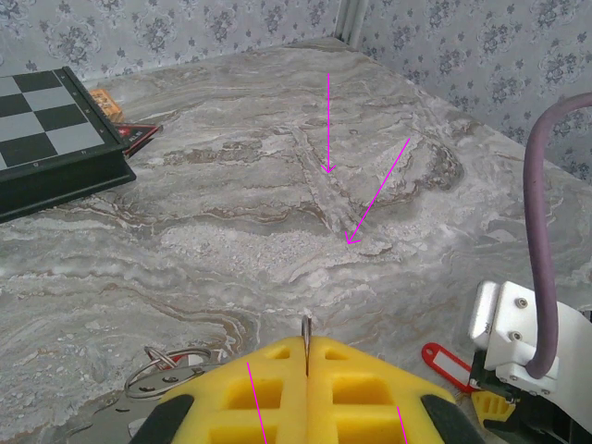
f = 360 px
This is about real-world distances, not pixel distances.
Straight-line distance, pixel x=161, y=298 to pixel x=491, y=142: 52.2 centimetres.
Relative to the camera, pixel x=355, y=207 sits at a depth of 40.7 centimetres.
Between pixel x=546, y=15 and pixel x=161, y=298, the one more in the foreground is pixel x=161, y=298.
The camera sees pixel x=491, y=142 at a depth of 56.0 centimetres.
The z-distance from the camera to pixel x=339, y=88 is 60.1 centimetres.
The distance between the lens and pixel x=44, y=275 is 29.1 centimetres.
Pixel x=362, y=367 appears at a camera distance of 7.3 centimetres.
